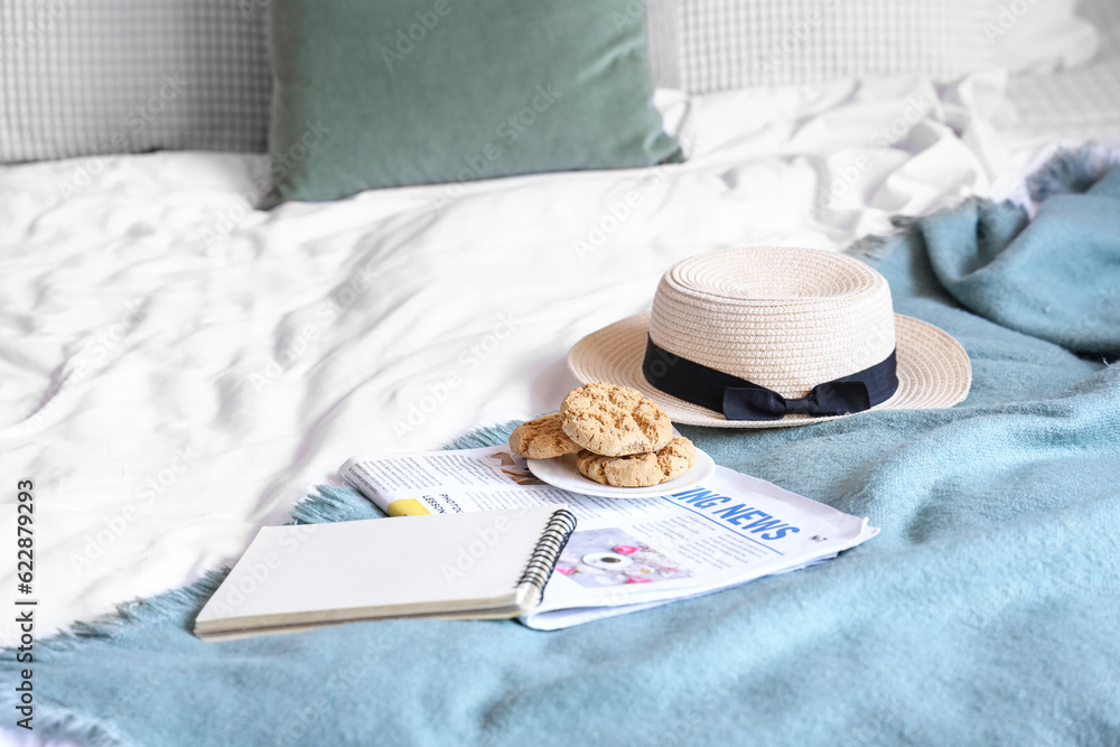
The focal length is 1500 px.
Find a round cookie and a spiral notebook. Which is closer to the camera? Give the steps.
Round cookie: pixel (638, 465), depth ≈ 108.2 cm
Spiral notebook: pixel (390, 572), depth ≈ 97.7 cm
Depths: 97.7 < 108.2
Answer: spiral notebook
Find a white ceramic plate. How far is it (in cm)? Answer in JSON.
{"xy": [589, 487], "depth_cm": 108.4}
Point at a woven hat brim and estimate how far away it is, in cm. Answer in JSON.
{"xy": [914, 344], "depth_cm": 134.3}
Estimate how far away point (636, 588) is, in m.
0.968
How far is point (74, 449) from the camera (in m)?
1.180
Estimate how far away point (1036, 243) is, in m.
1.500
